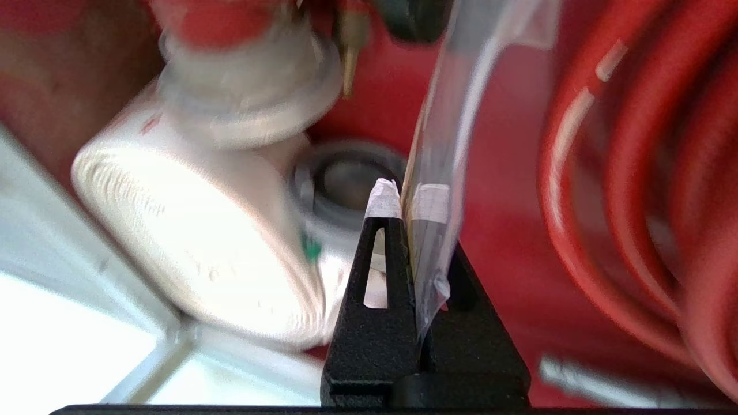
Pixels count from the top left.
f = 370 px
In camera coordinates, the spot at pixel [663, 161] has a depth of 18.8 centimeters.
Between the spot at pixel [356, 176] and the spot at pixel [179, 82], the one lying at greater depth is the spot at pixel [356, 176].
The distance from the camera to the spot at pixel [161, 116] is 27.1 centimeters.
